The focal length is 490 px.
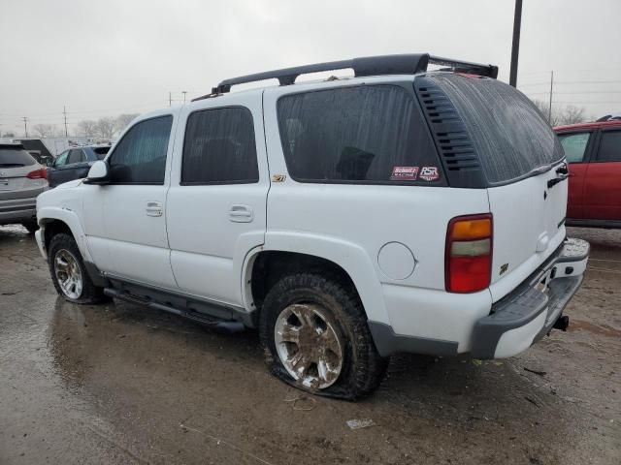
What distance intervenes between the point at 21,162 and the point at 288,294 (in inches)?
314

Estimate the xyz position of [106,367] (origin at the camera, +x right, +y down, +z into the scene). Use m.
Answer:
(-1.54, 1.02, 3.65)

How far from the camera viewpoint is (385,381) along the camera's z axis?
329cm

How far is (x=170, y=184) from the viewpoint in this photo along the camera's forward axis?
12.0ft

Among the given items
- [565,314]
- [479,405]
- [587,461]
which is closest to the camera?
[587,461]

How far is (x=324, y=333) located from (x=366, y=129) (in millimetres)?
1245

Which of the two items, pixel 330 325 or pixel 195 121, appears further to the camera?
pixel 195 121

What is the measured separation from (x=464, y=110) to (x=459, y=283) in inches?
34.9

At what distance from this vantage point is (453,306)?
2.38 meters

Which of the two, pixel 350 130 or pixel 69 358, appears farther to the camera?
pixel 69 358

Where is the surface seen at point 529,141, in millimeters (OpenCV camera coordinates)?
(1362, -565, 3021)

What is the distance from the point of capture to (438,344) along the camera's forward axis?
248 cm

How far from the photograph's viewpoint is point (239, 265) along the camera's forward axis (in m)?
3.19

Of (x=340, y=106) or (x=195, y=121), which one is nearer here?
(x=340, y=106)

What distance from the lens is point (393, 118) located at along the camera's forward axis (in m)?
2.59

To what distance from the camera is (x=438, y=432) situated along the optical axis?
272 cm

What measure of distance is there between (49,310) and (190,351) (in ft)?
6.68

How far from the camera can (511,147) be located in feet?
8.96

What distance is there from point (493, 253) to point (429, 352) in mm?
609

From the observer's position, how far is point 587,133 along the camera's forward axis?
21.9 ft

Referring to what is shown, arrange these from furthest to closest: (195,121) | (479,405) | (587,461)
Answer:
(195,121)
(479,405)
(587,461)

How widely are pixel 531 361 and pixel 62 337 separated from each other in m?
3.85

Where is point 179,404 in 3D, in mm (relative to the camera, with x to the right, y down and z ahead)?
(-832, 1098, 3094)
